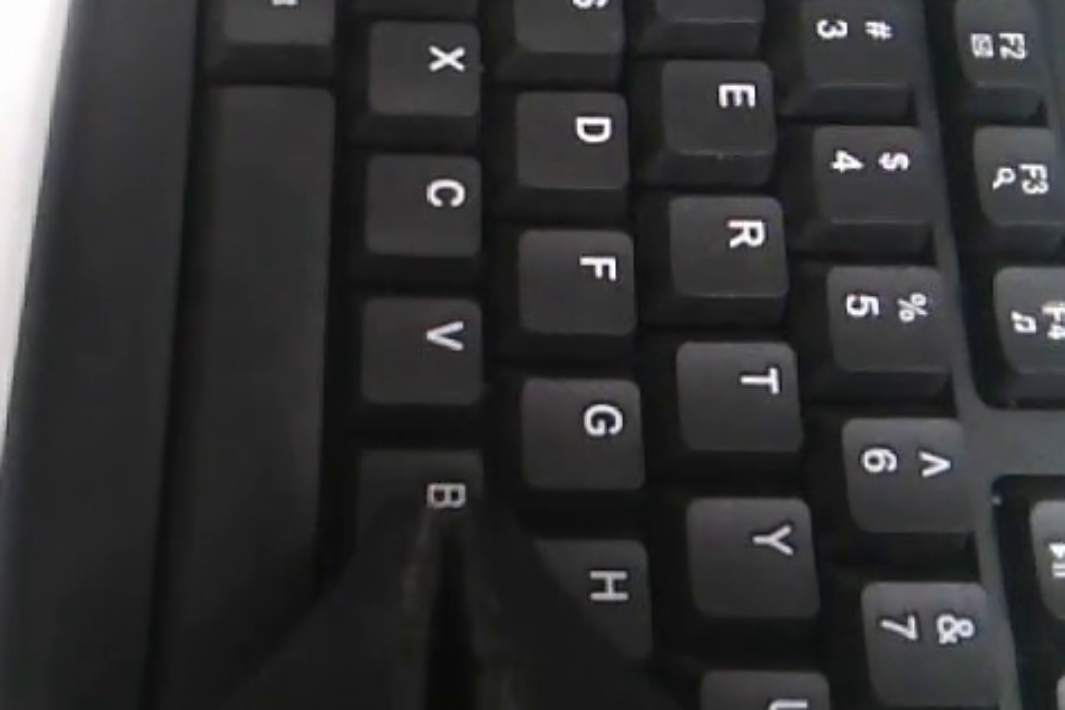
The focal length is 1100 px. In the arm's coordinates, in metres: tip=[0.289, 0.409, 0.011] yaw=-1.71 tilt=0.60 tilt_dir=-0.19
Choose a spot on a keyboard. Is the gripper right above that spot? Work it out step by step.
Keyboard: pixel (666, 194)
Going straight down, the gripper lands at: (443, 640)
Error right in the image: about 0.029 m
Error up in the image: about 0.056 m
Image right, in the arm's axes = (cos(yaw), sin(yaw)) = (cos(-1.71), sin(-1.71)) = (-0.139, -0.990)
Image up, in the arm's axes = (-sin(yaw), cos(yaw)) = (0.990, -0.139)
Move = error right * image right + error up * image up = 0.029 * (-0.139, -0.990) + 0.056 * (0.990, -0.139) = (0.051, -0.036) m
Goal = tip + move = (0.289, 0.409) + (0.051, -0.036) = (0.340, 0.373) m
Length of the move = sqrt(0.051^2 + (-0.036)^2) = 0.062 m
Lined up (within 0.02 m)? 0.062 >= 0.02, so no
